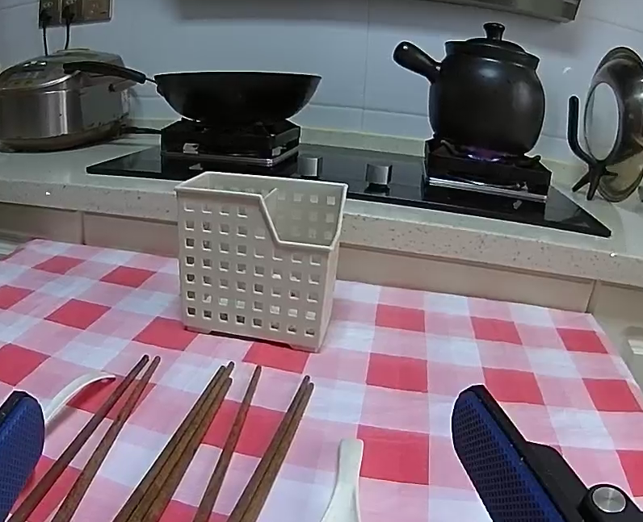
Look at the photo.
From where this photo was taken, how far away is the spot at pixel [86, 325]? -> 47.1 cm
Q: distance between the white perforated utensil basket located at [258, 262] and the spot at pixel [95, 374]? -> 17.6 cm
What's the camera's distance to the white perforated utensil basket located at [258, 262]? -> 44.6 cm
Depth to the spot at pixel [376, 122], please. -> 113.8 cm
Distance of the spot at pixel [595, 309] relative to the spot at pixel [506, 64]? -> 40.5 cm
